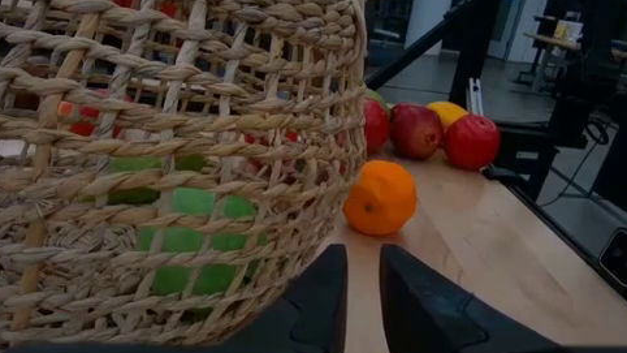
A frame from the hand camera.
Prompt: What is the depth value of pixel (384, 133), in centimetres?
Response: 64.2

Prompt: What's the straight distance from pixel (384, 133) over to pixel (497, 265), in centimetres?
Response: 29.5

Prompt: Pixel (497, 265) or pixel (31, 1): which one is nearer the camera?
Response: pixel (31, 1)

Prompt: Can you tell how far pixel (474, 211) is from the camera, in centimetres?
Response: 50.0

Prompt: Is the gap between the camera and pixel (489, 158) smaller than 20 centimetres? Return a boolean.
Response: False

